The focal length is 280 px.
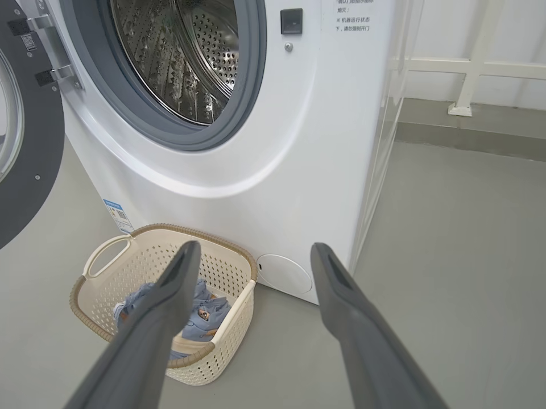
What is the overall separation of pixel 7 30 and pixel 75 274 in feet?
1.61

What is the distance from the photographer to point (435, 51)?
2.953 ft

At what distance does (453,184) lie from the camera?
0.80 m

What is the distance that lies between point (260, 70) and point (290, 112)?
0.06 m

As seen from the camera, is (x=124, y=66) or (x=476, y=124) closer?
(x=124, y=66)

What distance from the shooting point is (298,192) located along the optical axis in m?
0.37

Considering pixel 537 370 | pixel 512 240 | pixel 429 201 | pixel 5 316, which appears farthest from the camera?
pixel 429 201

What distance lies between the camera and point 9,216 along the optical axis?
0.42 metres

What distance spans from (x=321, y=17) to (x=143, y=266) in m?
0.51

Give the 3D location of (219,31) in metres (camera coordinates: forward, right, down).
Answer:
(0.578, -0.113, -0.365)

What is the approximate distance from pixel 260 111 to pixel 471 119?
0.88 m

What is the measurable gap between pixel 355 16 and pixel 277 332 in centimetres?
46.1

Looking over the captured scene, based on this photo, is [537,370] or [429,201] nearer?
[537,370]

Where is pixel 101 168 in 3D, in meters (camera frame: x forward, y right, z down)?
(0.539, -0.348, -0.072)

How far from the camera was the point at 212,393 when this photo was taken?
16.28 inches

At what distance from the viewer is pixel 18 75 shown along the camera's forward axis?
371 millimetres

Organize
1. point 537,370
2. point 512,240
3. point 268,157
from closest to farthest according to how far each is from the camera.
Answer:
1. point 268,157
2. point 537,370
3. point 512,240

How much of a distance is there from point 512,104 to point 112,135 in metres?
1.20

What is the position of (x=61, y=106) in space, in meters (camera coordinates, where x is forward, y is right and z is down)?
(0.432, -0.352, -0.164)

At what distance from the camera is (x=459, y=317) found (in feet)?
1.65

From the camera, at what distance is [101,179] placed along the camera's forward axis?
56.5cm

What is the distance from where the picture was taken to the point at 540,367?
0.43 m

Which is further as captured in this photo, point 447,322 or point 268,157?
point 447,322
